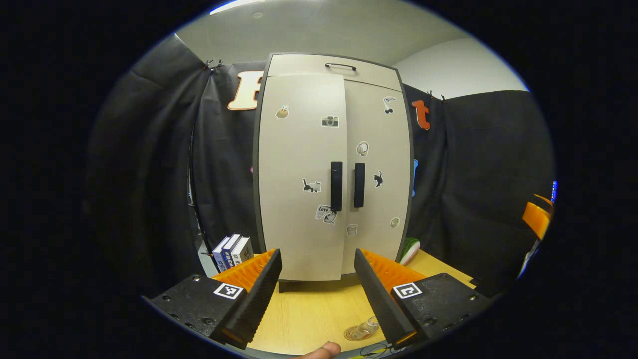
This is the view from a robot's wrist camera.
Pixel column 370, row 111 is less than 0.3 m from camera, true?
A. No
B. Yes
A

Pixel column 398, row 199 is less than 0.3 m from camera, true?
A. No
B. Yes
A

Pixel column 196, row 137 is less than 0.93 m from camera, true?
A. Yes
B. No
A

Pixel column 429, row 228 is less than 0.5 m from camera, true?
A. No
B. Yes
A

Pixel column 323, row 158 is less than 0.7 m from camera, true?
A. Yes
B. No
A

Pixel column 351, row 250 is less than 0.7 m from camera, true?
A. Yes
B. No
A

